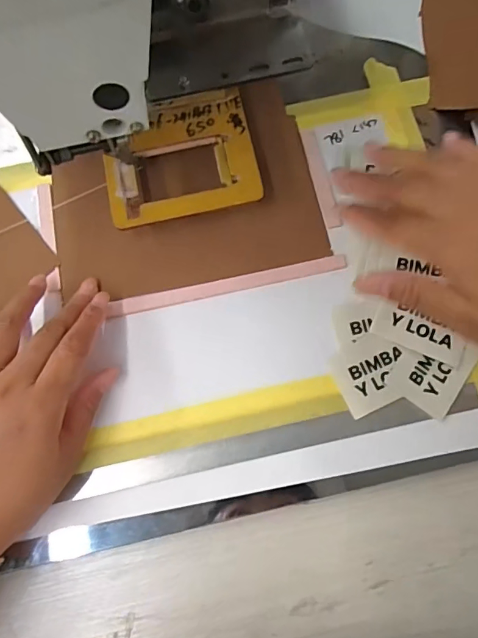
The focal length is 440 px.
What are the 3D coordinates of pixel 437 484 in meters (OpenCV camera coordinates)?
(0.126, 0.105, 0.282)

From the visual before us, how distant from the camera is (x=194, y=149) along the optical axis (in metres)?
0.324

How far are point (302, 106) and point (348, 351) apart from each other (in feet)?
0.649

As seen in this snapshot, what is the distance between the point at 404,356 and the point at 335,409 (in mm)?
56

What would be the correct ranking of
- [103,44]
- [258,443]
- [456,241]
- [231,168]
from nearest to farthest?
[103,44] → [456,241] → [258,443] → [231,168]

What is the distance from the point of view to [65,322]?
0.278 metres

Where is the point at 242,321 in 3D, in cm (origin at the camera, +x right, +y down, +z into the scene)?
(0.2, 0.1, 29.6)

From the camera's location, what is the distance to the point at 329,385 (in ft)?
0.936

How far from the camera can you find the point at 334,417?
280 mm

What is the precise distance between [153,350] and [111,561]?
135 millimetres

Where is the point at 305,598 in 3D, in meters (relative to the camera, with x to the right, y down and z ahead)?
(0.040, 0.171, 0.271)

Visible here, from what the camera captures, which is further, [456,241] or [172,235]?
[172,235]

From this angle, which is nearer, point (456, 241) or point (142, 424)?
point (456, 241)

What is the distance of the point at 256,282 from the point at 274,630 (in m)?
0.216

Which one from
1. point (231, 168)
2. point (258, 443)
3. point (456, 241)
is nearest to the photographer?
point (456, 241)

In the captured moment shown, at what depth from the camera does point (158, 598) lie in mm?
277

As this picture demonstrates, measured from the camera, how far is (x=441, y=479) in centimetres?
28.1

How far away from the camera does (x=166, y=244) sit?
0.319 metres

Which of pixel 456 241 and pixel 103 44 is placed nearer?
pixel 103 44

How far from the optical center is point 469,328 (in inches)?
8.62

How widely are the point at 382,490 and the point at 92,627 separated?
198mm

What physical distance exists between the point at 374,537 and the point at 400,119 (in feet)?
0.978

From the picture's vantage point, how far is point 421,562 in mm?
273
